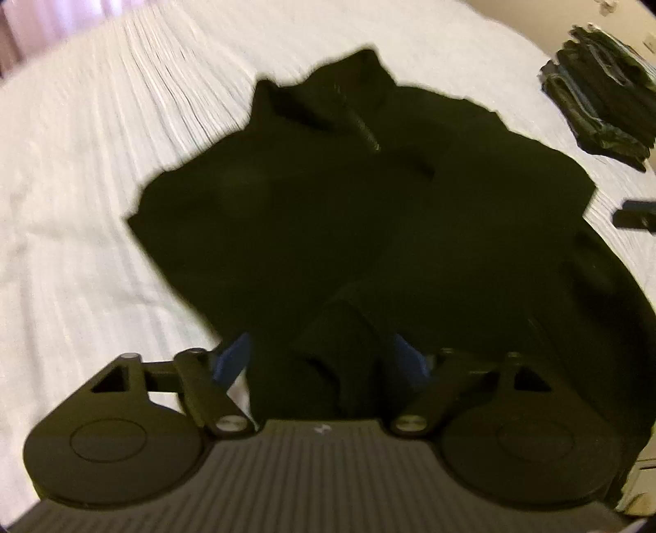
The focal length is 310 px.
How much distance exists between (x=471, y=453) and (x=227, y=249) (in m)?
0.202

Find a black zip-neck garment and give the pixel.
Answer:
(349, 213)

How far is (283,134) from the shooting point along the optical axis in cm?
29.2

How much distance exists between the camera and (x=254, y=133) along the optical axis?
0.949 ft

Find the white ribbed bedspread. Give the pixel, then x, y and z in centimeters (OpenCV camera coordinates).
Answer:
(82, 184), at (-26.0, -8.7, 24.4)

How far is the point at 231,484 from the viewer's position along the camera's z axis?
0.045m

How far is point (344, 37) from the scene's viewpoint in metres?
0.434

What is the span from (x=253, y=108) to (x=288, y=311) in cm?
23.7

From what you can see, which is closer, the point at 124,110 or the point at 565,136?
the point at 124,110

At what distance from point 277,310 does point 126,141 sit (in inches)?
10.58

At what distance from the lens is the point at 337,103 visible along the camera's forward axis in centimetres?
31.0

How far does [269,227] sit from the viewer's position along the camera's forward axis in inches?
9.02

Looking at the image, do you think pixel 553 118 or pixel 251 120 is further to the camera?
pixel 553 118

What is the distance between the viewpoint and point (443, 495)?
0.138 feet

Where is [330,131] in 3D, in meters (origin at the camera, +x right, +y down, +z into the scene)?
(0.006, -0.141, 0.300)

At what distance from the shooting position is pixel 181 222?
0.232 m

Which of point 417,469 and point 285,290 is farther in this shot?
point 285,290

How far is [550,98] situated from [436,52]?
0.301m

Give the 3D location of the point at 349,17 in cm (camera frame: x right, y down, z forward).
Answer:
(5.3, -52.8, 49.1)
